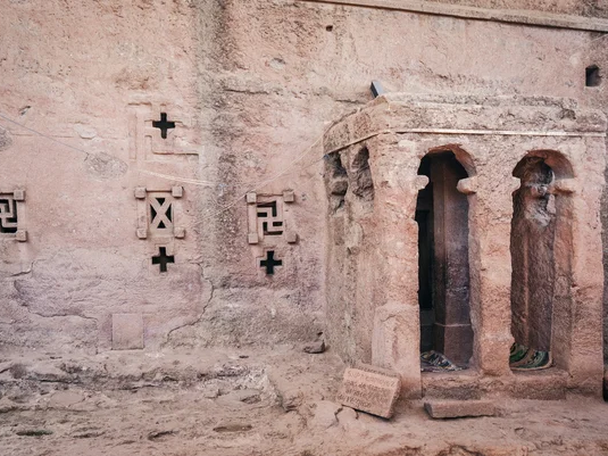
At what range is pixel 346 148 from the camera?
4463 mm

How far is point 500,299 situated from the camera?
3.96 meters

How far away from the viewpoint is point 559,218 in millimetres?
4228

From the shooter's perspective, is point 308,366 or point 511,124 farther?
point 308,366

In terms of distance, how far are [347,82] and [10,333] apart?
3973 millimetres

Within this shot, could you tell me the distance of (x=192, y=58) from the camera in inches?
186

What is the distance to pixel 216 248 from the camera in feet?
15.8

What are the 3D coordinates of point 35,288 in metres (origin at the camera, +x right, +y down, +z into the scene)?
(-2.40, 0.54, 4.45)

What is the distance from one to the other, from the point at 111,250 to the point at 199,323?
106 cm

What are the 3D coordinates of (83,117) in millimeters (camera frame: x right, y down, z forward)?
(-2004, -1002, 4517)

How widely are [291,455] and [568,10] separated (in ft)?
18.1

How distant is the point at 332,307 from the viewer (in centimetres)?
491

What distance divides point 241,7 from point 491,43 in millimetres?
2743

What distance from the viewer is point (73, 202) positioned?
4485mm

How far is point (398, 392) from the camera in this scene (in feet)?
11.8

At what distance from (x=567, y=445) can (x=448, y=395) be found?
2.73ft

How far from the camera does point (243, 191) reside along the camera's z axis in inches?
192

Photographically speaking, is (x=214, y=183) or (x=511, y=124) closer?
(x=511, y=124)

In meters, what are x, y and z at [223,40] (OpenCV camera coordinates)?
(-0.77, -1.80, 4.79)

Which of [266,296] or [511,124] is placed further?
[266,296]

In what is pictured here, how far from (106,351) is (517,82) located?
5129 mm
